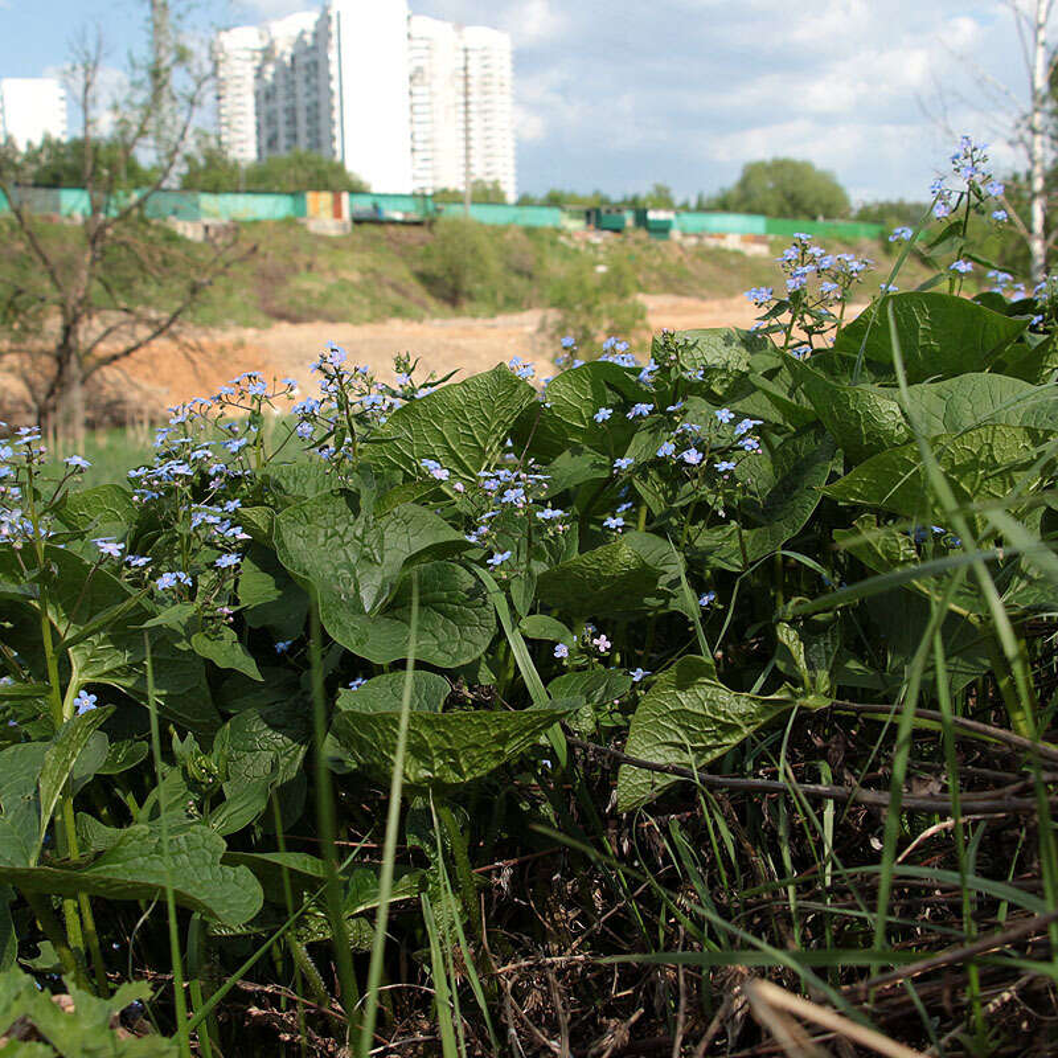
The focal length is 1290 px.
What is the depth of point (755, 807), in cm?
58.9
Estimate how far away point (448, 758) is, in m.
0.575
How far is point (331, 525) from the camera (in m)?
0.600
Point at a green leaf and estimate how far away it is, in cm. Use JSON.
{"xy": [1, 837], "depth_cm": 57.0}
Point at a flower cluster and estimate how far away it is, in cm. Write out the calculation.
Location: (808, 294)
Edges: (779, 336), (843, 253)
Span in pixels = √((843 - 779)² + (336 - 253)²) = 105 px
Real span ≈ 5.1 cm
Distance from the camera = focal length · real span / span in pixels = 1290 · 5.1 / 105 = 62.7 cm
